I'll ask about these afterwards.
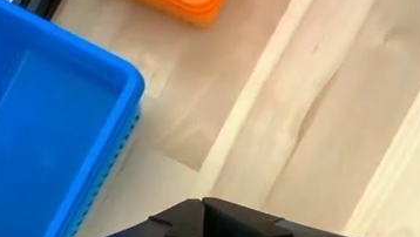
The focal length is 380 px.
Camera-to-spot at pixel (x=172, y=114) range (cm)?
25.7 centimeters
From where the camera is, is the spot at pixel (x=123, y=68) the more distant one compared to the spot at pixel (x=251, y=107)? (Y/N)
N
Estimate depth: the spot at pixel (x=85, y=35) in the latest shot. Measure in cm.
27.1 centimeters
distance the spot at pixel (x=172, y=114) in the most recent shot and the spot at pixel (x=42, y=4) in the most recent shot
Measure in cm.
12.4 centimeters
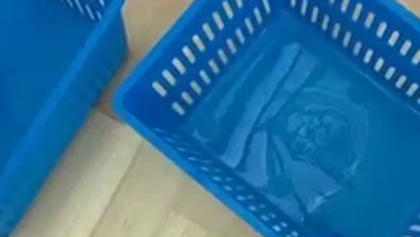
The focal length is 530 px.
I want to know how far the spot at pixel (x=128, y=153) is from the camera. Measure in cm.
29.4 centimeters
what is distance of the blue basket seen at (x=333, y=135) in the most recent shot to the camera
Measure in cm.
27.8 centimeters
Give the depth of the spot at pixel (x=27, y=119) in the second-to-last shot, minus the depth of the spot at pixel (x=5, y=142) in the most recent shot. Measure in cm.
-4.3 centimeters
